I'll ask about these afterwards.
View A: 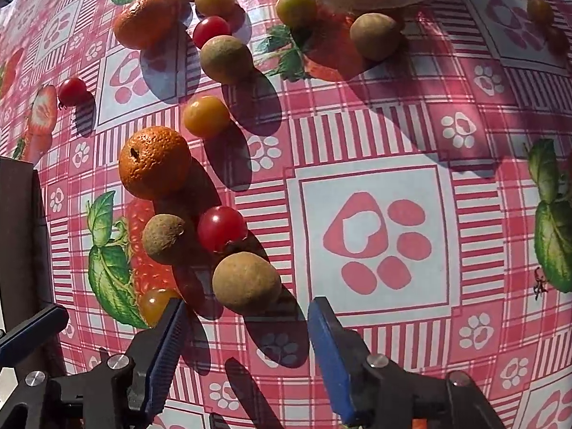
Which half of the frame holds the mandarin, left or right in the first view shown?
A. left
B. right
A

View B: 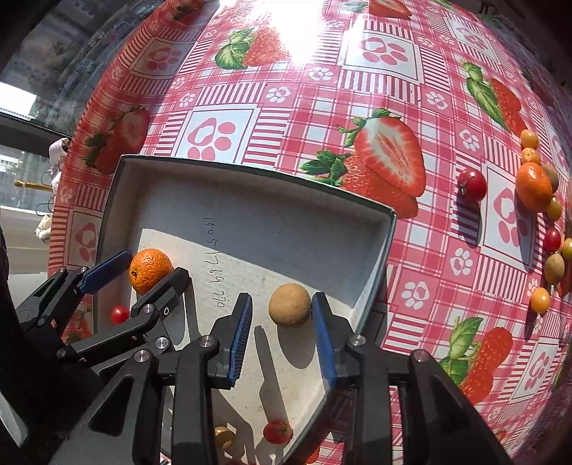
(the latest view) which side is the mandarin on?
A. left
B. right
A

